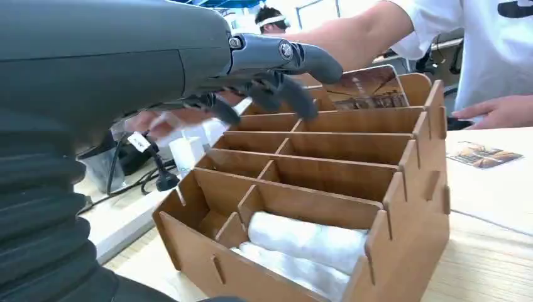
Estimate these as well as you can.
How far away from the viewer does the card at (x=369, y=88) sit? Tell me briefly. Looks like 18.3 centimeters.
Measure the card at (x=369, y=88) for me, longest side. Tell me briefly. Around 5.2 centimeters long.
